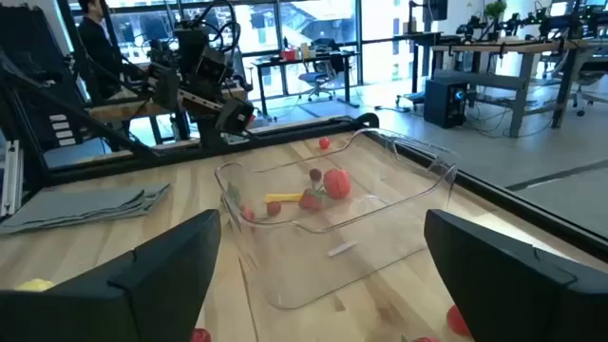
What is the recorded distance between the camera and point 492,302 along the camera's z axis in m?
0.077

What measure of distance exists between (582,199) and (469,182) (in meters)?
2.070

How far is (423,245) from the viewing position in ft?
1.180

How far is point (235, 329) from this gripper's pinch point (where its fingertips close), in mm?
225

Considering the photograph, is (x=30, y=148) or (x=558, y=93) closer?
(x=30, y=148)

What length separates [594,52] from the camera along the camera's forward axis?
9.152 ft

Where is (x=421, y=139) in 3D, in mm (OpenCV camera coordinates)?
(1180, -312, 3074)

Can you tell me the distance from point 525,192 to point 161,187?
2295mm

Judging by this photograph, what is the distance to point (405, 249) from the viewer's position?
346mm

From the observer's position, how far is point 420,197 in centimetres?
31.5

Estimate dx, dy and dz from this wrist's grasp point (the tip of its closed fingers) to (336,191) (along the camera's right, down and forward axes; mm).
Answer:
(43, 14, 377)

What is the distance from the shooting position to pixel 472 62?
3.224 m

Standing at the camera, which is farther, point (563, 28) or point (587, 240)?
point (563, 28)

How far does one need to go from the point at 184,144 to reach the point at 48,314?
0.772m

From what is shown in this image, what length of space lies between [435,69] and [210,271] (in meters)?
3.917

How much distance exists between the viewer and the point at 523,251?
2.91 inches

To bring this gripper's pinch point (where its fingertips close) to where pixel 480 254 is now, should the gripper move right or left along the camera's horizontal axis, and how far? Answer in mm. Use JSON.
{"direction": "right", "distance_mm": 36}

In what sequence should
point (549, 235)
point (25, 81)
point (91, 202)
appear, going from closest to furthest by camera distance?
point (549, 235)
point (91, 202)
point (25, 81)

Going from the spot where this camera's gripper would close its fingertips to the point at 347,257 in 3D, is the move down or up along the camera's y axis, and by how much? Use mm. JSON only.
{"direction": "down", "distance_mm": 67}

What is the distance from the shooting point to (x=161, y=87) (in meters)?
0.490

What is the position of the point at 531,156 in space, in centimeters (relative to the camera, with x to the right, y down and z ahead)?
(187.2, -11.7, 250.7)

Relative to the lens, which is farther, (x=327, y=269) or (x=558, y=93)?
(x=558, y=93)

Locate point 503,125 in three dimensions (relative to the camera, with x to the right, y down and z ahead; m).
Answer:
(2.042, -0.456, 3.130)

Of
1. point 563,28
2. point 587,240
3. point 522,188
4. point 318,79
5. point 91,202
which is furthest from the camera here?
point 318,79

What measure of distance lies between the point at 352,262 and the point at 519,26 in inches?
136.49

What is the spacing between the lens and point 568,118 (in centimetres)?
321.2

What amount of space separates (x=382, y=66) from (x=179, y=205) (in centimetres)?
440.8
